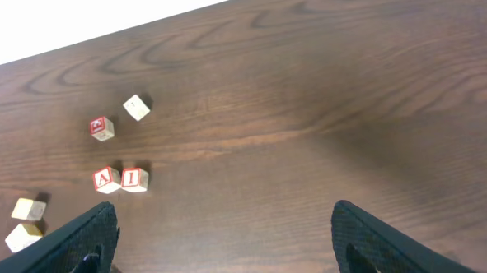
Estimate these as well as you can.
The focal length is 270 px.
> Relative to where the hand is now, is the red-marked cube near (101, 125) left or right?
left
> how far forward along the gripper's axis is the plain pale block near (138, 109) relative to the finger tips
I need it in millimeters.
roughly 369mm
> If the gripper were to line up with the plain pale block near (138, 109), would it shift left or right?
left
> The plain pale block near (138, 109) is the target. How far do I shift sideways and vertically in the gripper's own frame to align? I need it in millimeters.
left: 149mm / down: 103mm
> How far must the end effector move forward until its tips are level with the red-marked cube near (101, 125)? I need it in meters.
roughly 0.356m
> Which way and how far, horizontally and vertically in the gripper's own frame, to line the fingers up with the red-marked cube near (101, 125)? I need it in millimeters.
left: 214mm / down: 128mm
